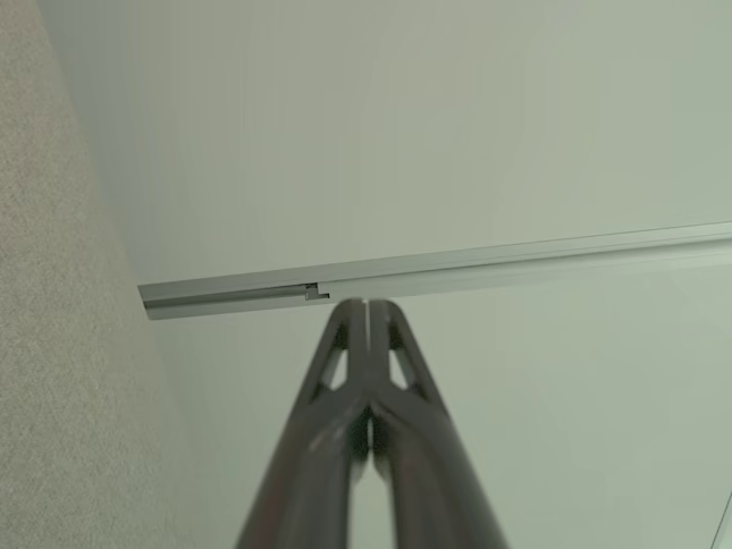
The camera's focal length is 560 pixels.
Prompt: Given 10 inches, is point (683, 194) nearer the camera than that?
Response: no

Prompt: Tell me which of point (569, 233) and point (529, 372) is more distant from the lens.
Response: point (529, 372)

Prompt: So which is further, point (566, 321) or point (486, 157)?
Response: point (566, 321)

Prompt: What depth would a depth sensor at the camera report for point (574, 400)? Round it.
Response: roughly 37 inches

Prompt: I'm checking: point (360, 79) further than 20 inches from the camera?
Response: yes

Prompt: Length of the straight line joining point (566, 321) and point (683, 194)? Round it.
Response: roughly 10 inches

